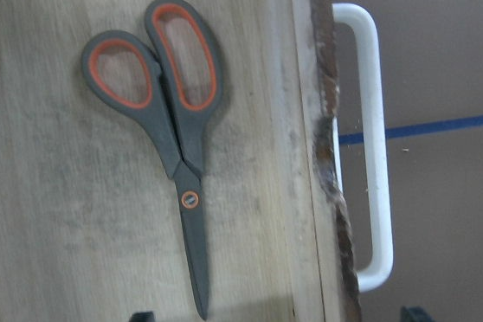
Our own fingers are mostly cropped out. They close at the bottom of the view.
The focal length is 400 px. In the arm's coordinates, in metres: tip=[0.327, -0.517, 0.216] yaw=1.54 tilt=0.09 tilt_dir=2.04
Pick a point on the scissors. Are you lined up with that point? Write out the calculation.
Scissors: pixel (175, 123)
Spot straight below the gripper: (253, 253)
Offset right in the image ≈ -0.046 m
Offset up in the image ≈ 0.085 m
Image right, in the arm's axes = (cos(yaw), sin(yaw)) = (cos(1.54), sin(1.54)) = (0.031, 1.000)
Image up, in the arm's axes = (-sin(yaw), cos(yaw)) = (-1.000, 0.031)
Move = offset right × image right + offset up × image up = -0.046 × (0.031, 1.000) + 0.085 × (-1.000, 0.031) = (-0.086, -0.043) m
New position = tip + move = (0.327, -0.517) + (-0.086, -0.043) = (0.241, -0.560) m
Length of the move = √((-0.086)² + (-0.043)²) = 0.096 m
Lined up (within 0.02 m)? 0.096 ≥ 0.02, so no
